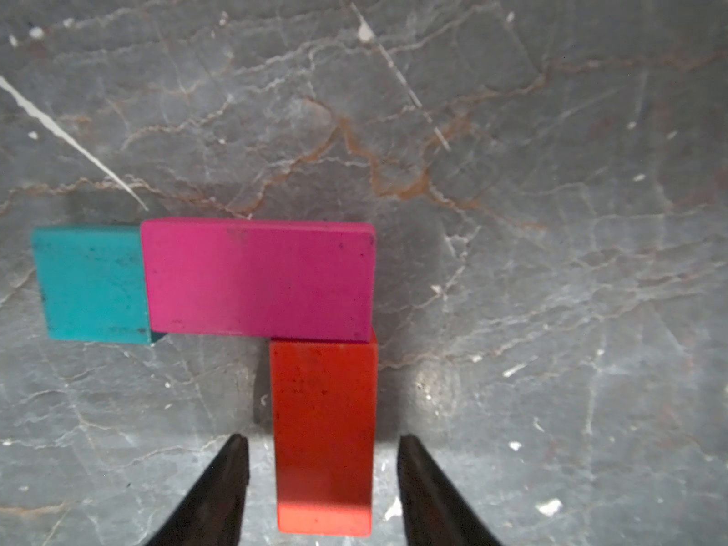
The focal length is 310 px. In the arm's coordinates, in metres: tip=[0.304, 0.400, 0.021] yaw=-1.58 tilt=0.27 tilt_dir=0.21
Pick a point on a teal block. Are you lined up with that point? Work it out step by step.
Teal block: at (89, 258)
Going straight down, the gripper lands at: (332, 448)
Error right in the image ≈ -0.065 m
Error up in the image ≈ 0.055 m
Image right, in the arm's axes = (cos(yaw), sin(yaw)) = (cos(-1.58), sin(-1.58)) = (-0.009, -1.000)
Image up, in the arm's axes = (-sin(yaw), cos(yaw)) = (1.000, -0.009)
Move = error right · image right + error up · image up = -0.065 · (-0.009, -1.000) + 0.055 · (1.000, -0.009) = (0.056, 0.065) m
Target = tip + move = (0.304, 0.400) + (0.056, 0.065) = (0.360, 0.465) m
Length of the move = √(0.056² + 0.065²) = 0.086 m
Lined up (within 0.02 m)? 0.086 ≥ 0.02, so no
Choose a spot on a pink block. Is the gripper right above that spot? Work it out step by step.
Pink block: at (238, 277)
Going straight down, the gripper lands at: (332, 448)
Error right in the image ≈ -0.024 m
Error up in the image ≈ 0.051 m
Image right, in the arm's axes = (cos(yaw), sin(yaw)) = (cos(-1.58), sin(-1.58)) = (-0.009, -1.000)
Image up, in the arm's axes = (-sin(yaw), cos(yaw)) = (1.000, -0.009)
Move = error right · image right + error up · image up = -0.024 · (-0.009, -1.000) + 0.051 · (1.000, -0.009) = (0.051, 0.024) m
Target = tip + move = (0.304, 0.400) + (0.051, 0.024) = (0.355, 0.424) m
Length of the move = √(0.051² + 0.024²) = 0.056 m
Lined up (within 0.02 m)? 0.056 ≥ 0.02, so no
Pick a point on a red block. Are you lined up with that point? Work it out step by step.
Red block: at (323, 376)
Going straight down, the gripper lands at: (332, 448)
Error right in the image ≈ -0.002 m
Error up in the image ≈ 0.026 m
Image right, in the arm's axes = (cos(yaw), sin(yaw)) = (cos(-1.58), sin(-1.58)) = (-0.009, -1.000)
Image up, in the arm's axes = (-sin(yaw), cos(yaw)) = (1.000, -0.009)
Move = error right · image right + error up · image up = -0.002 · (-0.009, -1.000) + 0.026 · (1.000, -0.009) = (0.026, 0.002) m
Target = tip + move = (0.304, 0.400) + (0.026, 0.002) = (0.330, 0.402) m
Length of the move = √(0.026² + 0.002²) = 0.026 m
Lined up (within 0.02 m)? 0.026 ≥ 0.02, so no
